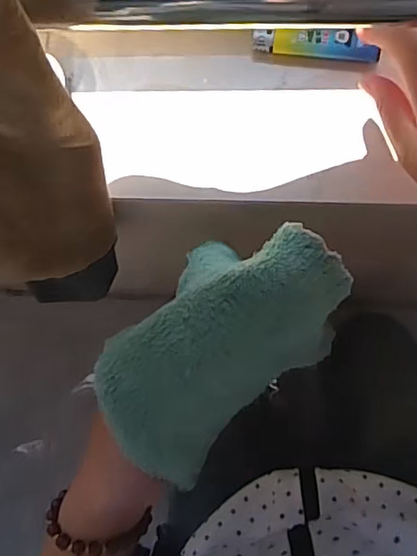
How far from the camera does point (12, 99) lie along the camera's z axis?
227 mm

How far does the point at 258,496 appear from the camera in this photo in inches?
21.41

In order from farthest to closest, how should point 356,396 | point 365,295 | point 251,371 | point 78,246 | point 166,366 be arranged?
point 365,295 > point 356,396 > point 78,246 > point 251,371 > point 166,366

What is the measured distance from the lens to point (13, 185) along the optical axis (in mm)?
293

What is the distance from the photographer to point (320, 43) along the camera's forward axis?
0.345 meters

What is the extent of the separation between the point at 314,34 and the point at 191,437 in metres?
0.254

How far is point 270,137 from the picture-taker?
36.8cm

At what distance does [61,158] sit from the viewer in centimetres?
28.6

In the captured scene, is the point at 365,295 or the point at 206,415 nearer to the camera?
the point at 206,415

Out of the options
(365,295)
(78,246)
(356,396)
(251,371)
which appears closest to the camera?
(251,371)

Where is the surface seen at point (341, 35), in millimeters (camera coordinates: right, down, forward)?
(84, -152, 341)

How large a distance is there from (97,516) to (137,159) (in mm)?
216

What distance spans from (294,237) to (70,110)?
0.128 metres

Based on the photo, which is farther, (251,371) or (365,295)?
(365,295)

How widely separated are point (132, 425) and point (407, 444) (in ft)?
1.493

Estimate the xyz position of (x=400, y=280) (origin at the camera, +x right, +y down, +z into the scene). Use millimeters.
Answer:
(300, 4, 857)

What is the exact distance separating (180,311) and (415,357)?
0.540 metres

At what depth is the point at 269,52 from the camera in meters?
0.352

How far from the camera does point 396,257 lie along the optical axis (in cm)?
85.4

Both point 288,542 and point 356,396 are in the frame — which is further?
point 356,396

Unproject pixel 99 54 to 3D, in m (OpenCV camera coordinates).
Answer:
(-0.074, -0.152, 0.374)

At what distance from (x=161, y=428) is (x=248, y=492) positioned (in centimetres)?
31.4

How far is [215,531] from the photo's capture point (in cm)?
53.3
